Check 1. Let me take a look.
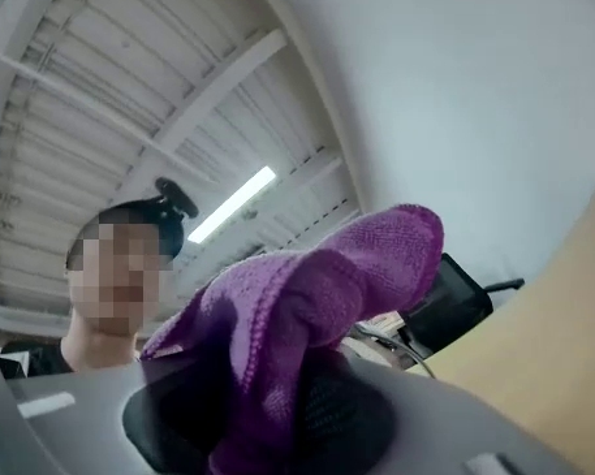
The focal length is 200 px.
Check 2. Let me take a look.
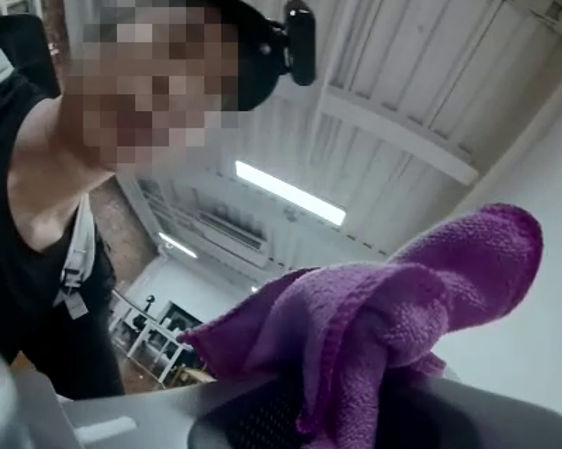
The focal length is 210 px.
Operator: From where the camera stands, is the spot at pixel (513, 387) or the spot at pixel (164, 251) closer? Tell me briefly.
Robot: The spot at pixel (513, 387) is nearer the lens.
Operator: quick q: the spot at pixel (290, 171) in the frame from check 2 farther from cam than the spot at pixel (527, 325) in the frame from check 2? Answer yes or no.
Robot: Yes.
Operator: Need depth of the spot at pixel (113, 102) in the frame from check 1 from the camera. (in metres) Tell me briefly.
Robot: Roughly 0.99 m.
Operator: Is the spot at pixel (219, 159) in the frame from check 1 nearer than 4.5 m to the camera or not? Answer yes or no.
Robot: Yes.
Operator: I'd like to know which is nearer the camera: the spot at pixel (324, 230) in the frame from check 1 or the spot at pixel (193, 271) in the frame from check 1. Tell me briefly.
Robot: The nearer one is the spot at pixel (193, 271) in the frame from check 1.
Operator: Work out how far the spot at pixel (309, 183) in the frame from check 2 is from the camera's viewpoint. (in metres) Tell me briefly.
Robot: Roughly 2.49 m from the viewpoint.
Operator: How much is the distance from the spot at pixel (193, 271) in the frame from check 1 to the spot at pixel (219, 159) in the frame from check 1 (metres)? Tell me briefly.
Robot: Estimated: 2.21 m.
